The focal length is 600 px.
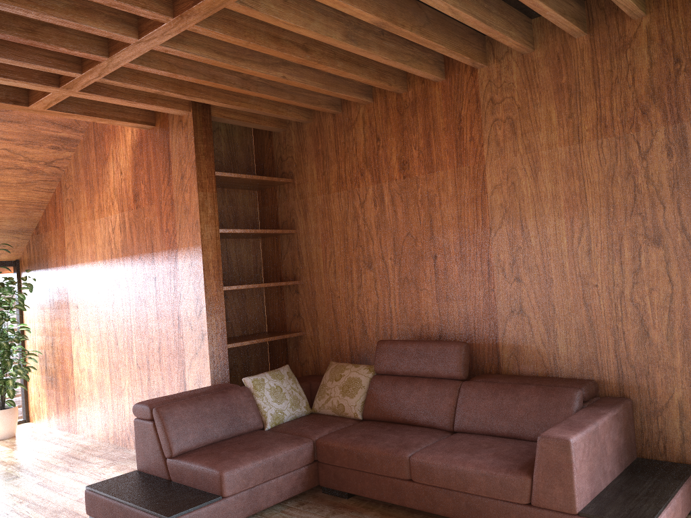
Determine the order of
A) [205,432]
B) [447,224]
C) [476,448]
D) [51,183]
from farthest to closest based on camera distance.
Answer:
1. [51,183]
2. [447,224]
3. [205,432]
4. [476,448]

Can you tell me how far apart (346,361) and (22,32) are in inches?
106

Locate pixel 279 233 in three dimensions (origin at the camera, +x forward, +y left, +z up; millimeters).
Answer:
(4313, 545, 212)

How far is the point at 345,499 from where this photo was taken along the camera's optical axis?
10.3 ft

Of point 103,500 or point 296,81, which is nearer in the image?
point 103,500

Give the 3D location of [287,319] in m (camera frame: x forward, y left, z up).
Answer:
(4.54, 0.51, -0.43)

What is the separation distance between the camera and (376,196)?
3933mm

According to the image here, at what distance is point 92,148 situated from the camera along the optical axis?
15.5 feet

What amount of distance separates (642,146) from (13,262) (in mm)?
5487

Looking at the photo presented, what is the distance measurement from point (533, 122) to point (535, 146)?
131 mm

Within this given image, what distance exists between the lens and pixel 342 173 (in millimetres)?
4125

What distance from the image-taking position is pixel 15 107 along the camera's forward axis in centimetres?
348

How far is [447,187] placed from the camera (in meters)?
3.58

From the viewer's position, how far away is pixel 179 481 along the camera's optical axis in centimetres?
303

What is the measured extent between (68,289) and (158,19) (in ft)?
10.8

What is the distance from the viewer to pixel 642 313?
2887 mm

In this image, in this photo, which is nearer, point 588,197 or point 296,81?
point 588,197

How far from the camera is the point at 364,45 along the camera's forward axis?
118 inches

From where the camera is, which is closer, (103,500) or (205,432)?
(103,500)

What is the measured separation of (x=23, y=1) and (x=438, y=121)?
7.24 ft

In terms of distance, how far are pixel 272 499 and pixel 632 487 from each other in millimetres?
1680

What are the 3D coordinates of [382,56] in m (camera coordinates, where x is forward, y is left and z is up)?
(3.10, -0.14, 1.07)

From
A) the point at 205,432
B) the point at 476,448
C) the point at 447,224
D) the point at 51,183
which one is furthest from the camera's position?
the point at 51,183
